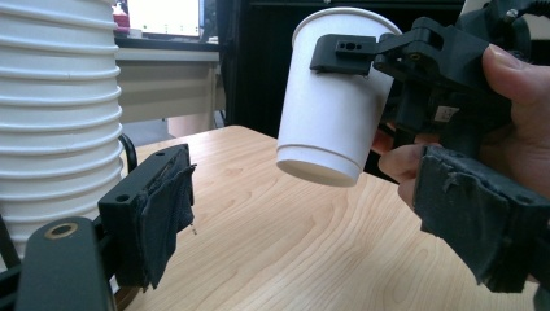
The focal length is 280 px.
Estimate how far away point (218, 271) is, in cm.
27.0
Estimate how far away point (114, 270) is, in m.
0.07
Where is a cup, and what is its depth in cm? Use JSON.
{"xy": [335, 101], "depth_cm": 17.6}
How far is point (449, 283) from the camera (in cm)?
28.6
